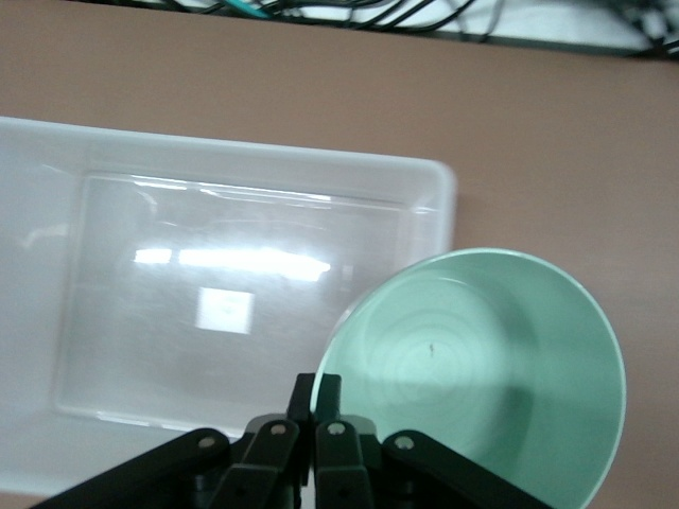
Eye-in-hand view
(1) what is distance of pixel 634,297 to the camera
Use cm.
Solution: Maybe 34.9 centimeters.
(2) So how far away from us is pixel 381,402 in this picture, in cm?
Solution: Close to 18.7 centimeters.
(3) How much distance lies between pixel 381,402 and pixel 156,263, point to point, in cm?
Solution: It comes to 25.8 centimeters.
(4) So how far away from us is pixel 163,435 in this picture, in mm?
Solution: Maybe 341 millimeters.
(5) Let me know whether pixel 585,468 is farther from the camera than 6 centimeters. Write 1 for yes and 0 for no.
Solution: 1
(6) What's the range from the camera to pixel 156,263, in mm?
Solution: 360 millimeters or so.
